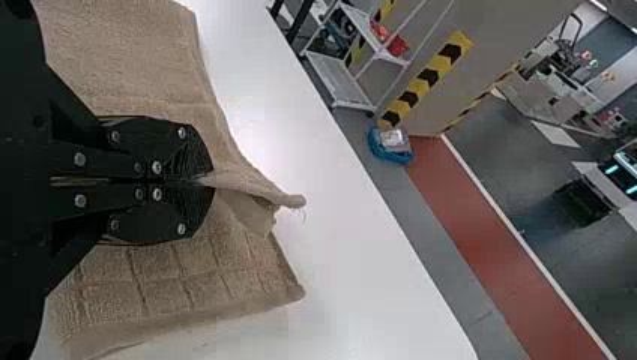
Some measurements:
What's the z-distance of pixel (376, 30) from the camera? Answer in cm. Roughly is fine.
about 207 cm
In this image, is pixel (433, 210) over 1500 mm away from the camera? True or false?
true
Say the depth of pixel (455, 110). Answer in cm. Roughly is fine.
about 257 cm
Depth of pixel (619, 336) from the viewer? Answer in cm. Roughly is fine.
about 229 cm
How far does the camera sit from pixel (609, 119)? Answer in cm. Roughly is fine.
about 934 cm
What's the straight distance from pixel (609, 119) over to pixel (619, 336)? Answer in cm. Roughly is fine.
about 980 cm
